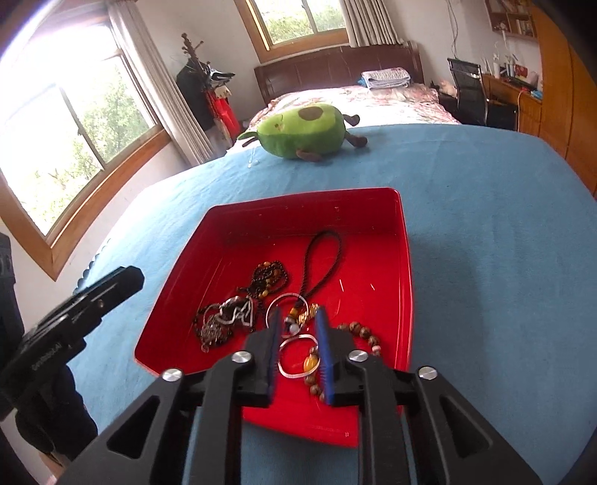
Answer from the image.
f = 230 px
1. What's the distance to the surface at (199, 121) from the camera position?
Roughly 174.8 centimeters.
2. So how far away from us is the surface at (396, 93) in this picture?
Roughly 148.6 centimeters.
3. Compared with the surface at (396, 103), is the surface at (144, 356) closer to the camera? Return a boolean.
True
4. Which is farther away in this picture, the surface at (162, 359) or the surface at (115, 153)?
The surface at (115, 153).
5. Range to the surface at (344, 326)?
Roughly 20.2 centimeters.
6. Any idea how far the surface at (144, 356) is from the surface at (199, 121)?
Roughly 220.2 centimeters.
